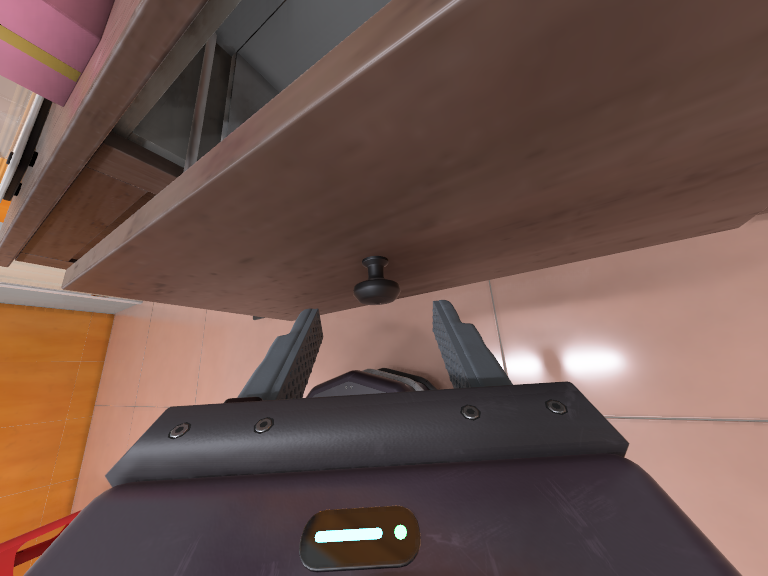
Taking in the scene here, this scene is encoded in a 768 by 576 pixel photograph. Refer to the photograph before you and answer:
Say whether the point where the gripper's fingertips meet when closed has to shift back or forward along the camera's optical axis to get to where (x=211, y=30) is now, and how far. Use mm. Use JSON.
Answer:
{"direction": "forward", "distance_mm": 39}

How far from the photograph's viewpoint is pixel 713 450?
20.42 inches

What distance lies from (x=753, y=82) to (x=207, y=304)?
0.376 metres

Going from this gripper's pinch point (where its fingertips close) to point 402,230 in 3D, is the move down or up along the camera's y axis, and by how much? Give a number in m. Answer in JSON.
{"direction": "up", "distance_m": 0.053}

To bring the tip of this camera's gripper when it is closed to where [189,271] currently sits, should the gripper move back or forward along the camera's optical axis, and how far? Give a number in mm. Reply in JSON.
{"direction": "forward", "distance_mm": 39}

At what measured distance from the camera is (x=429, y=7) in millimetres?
65

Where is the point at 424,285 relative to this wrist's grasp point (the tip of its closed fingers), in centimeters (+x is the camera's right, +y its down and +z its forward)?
(4.5, -2.1, 11.2)

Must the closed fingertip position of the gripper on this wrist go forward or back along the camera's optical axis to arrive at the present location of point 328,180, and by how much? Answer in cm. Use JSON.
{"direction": "back", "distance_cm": 4.7}

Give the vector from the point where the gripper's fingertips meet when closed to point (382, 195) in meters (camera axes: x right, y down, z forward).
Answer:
(0.004, -0.062, -0.034)

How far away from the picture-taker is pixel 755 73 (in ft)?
0.270

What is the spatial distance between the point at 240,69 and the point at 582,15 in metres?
0.455

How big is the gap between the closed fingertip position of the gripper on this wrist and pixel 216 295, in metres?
0.186

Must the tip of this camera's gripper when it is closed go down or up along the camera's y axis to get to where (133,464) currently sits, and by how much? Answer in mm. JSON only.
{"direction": "down", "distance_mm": 20}

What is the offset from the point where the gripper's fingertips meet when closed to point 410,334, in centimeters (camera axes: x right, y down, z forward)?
(9.2, 13.5, 73.8)

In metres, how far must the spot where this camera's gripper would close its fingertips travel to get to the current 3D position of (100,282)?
0.222

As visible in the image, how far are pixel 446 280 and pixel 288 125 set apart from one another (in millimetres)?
202

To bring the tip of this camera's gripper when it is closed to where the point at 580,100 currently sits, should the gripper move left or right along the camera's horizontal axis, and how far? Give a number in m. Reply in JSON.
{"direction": "right", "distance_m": 0.067}

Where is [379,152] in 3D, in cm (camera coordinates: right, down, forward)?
(-0.2, -5.1, 10.3)

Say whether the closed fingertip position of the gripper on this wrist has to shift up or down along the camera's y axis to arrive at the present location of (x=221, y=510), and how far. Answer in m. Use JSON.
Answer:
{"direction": "down", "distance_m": 0.021}

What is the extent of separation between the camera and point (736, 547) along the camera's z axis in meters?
0.482
